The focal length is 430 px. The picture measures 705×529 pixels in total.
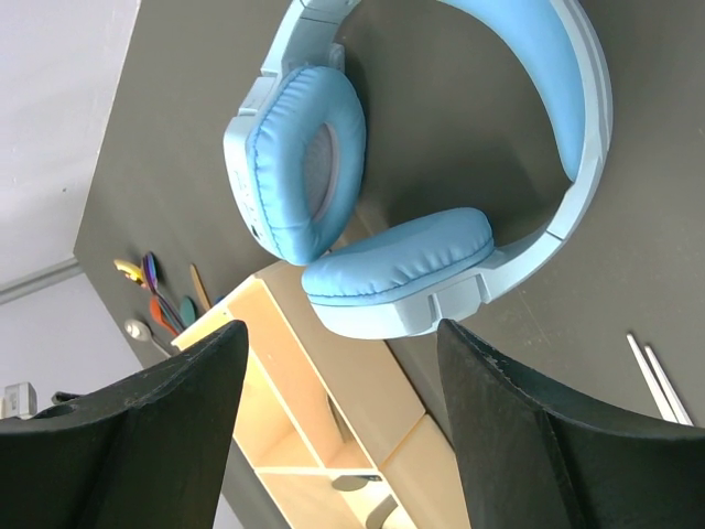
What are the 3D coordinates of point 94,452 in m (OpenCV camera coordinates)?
(-0.036, 0.025, 0.059)

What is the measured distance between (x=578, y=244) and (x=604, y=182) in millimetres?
35

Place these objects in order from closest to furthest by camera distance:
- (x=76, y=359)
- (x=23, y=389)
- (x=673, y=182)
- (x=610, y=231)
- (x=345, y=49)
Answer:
(x=673, y=182) → (x=610, y=231) → (x=345, y=49) → (x=23, y=389) → (x=76, y=359)

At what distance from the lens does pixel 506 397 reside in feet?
0.276

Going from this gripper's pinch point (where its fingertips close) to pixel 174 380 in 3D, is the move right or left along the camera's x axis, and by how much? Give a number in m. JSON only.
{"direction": "left", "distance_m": 0.034}

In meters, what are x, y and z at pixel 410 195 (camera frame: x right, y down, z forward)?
(0.038, -0.047, 0.282)

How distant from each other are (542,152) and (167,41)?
13.37 inches

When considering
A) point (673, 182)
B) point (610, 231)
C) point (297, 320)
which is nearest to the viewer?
point (673, 182)

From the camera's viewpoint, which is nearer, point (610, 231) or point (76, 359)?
point (610, 231)

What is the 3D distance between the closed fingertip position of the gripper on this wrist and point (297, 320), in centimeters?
16.7

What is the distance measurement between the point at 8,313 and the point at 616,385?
0.989 metres

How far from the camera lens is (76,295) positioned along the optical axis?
0.890 metres

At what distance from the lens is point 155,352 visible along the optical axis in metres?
0.770

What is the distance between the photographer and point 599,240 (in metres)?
0.219

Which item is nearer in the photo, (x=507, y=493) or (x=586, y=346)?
(x=507, y=493)

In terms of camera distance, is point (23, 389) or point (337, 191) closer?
point (337, 191)

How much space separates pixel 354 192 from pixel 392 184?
2.6cm

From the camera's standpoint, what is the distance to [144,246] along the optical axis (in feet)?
1.977

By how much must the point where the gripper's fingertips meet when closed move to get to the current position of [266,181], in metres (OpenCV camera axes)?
(-0.042, -0.066, 0.078)

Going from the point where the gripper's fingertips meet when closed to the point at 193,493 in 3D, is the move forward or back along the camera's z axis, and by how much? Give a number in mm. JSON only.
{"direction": "back", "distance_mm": 53}

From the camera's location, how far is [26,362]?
0.809 m

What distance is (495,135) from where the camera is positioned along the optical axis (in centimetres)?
23.0

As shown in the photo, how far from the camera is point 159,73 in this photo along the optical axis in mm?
410

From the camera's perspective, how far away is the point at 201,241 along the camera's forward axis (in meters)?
0.492

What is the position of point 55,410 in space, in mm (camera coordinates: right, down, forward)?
(-51, 25, 74)

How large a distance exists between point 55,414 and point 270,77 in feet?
0.675

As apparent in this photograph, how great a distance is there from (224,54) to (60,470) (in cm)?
35.5
